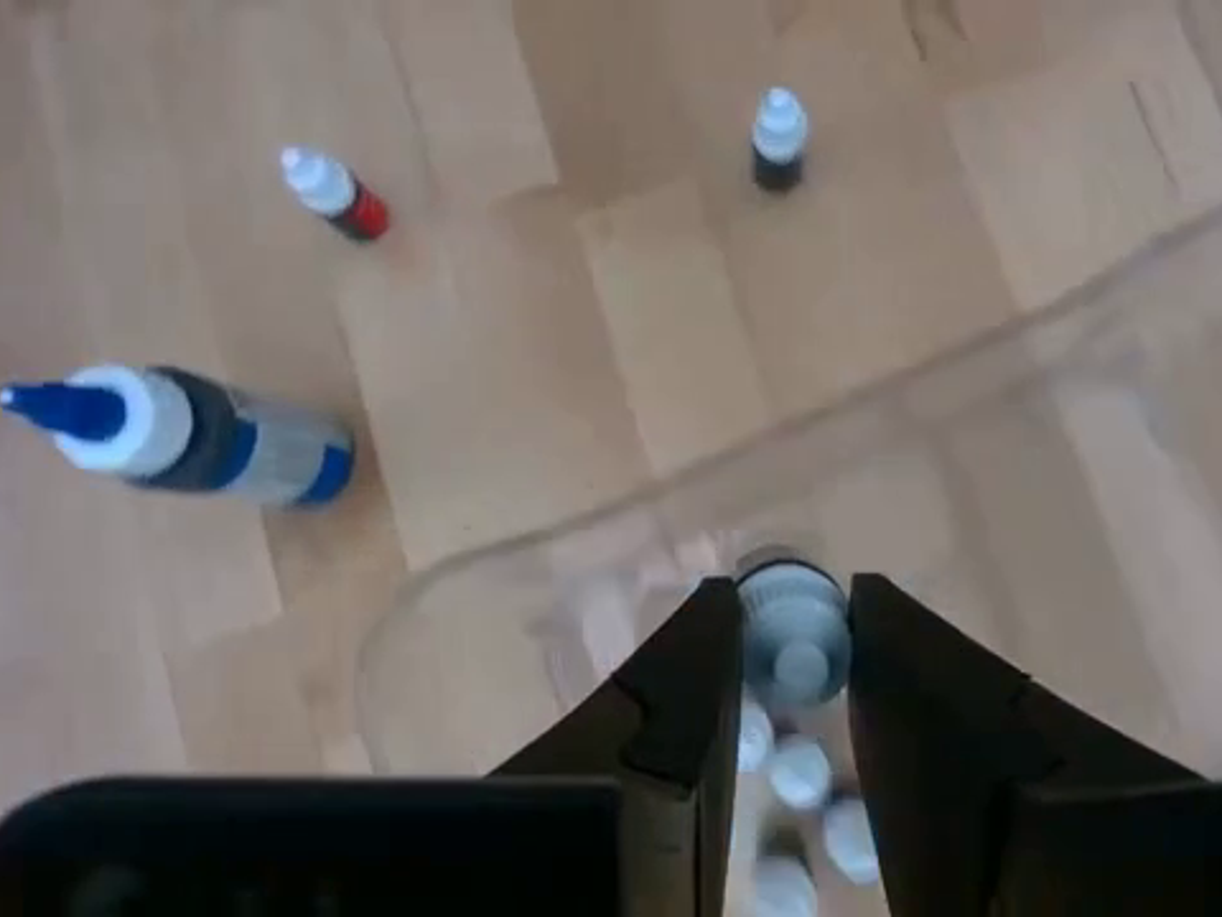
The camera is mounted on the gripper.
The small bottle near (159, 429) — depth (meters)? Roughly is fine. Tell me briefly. From the lens, the small bottle near (159, 429) is about 0.22m away.
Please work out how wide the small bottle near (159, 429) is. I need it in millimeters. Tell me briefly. Side to side, the width of the small bottle near (159, 429) is about 34mm.
